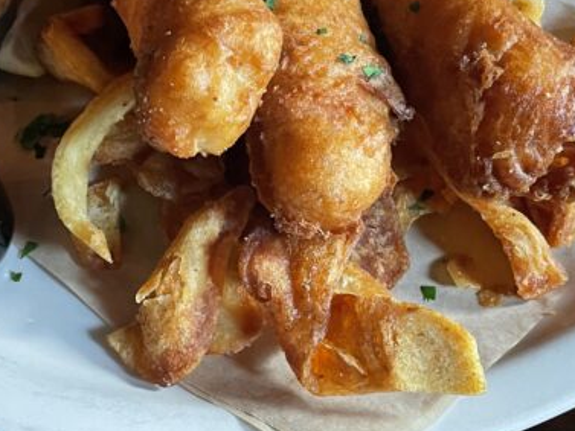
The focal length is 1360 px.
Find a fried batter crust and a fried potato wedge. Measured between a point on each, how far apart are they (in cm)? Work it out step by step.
Fried batter crust: at (475, 41), depth ≈ 36.2 cm
Fried potato wedge: at (354, 322), depth ≈ 35.2 cm
Gap in the image plane ≈ 8.2 cm
Depth gap = 36.2 − 35.2 = 1.0 cm
Straight-line distance = √(gap in the image plane² + depth gap²) = √(8.2² + 1.0²) = 8.3 cm
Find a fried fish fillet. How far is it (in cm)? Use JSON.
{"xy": [319, 43], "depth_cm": 36.6}
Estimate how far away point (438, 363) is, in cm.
34.0
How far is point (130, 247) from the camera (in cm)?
40.0
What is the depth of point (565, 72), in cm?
35.1
